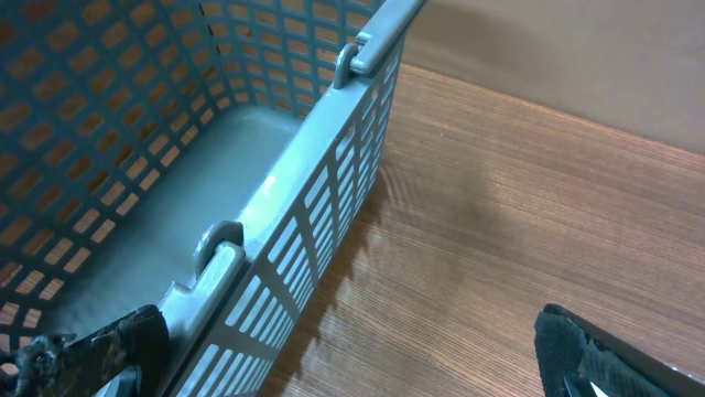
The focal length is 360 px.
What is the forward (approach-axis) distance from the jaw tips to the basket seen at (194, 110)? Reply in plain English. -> Ignoring sideways offset, the basket seen at (194, 110) is ahead of the fingertips along the gripper's axis by 0.368 m.
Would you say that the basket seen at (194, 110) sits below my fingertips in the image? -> No.
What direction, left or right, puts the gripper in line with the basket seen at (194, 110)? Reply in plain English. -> In the photo, the basket seen at (194, 110) is found to the left of the gripper.
